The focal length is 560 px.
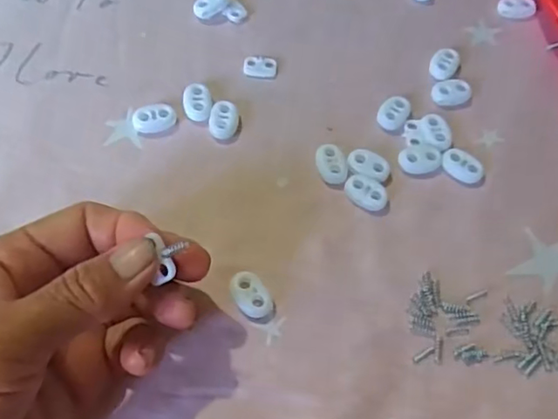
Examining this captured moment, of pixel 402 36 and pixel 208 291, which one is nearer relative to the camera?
pixel 208 291

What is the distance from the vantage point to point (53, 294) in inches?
7.11

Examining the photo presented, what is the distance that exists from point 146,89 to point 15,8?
0.10m

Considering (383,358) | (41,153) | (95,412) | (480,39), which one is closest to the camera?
(95,412)

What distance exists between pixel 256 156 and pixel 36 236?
12.1cm

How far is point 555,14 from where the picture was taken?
34.3cm

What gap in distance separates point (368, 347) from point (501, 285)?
0.07 meters

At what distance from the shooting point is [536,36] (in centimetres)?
34.1

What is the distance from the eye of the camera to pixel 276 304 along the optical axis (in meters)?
0.26

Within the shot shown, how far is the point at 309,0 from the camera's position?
0.35 metres

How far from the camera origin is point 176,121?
0.29 meters

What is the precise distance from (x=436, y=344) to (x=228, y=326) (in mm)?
93

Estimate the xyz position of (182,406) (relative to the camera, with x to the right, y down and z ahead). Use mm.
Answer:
(-40, 82, 232)

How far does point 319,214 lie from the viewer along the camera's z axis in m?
0.28

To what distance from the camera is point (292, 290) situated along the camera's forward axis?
259 mm

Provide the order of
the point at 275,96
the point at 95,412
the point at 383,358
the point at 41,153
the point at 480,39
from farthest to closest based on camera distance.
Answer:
the point at 480,39, the point at 275,96, the point at 41,153, the point at 383,358, the point at 95,412

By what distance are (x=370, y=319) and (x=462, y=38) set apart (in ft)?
0.61

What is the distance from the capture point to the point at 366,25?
0.34 metres

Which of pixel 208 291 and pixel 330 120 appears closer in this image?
pixel 208 291

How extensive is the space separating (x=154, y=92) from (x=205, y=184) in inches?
2.50

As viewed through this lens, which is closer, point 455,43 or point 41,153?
point 41,153

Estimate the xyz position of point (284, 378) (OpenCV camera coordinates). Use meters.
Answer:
(0.002, 0.072, 0.241)

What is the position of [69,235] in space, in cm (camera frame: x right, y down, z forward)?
(-8.0, 1.0, 21.2)
